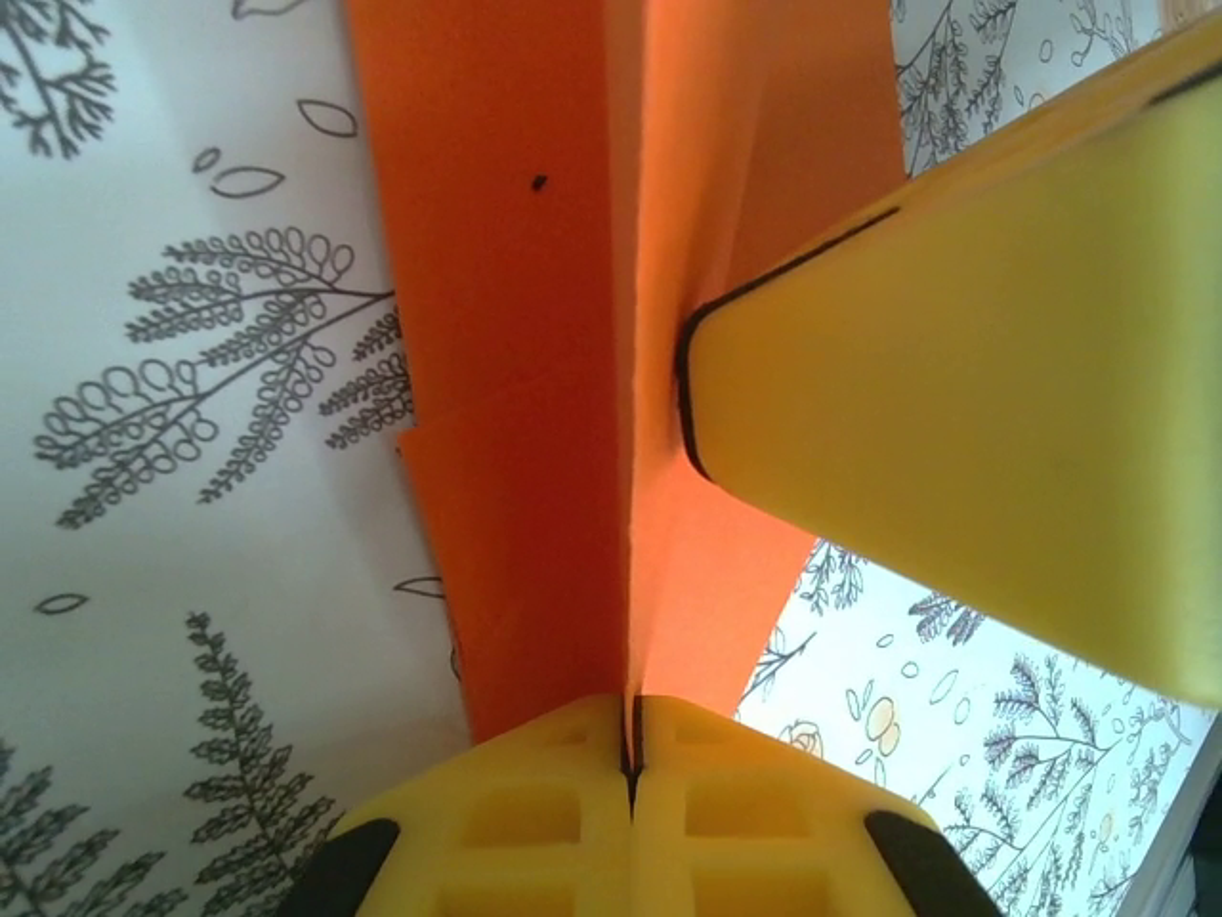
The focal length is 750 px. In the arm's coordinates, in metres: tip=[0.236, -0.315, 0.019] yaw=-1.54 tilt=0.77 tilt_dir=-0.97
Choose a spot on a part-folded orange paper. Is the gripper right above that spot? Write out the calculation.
Part-folded orange paper: pixel (592, 163)
Going straight down, the gripper lands at: (605, 718)
Error right in the image: about -0.005 m
Error up in the image: about 0.069 m
Image right, in the arm's axes = (cos(yaw), sin(yaw)) = (cos(-1.54), sin(-1.54)) = (0.031, -1.000)
Image up, in the arm's axes = (-sin(yaw), cos(yaw)) = (1.000, 0.031)
Move = error right * image right + error up * image up = -0.005 * (0.031, -1.000) + 0.069 * (1.000, 0.031) = (0.069, 0.007) m
Target = tip + move = (0.236, -0.315) + (0.069, 0.007) = (0.305, -0.308) m
Length of the move = sqrt(0.069^2 + 0.007^2) = 0.069 m
Lined up (within 0.02 m)? 0.069 >= 0.02, so no
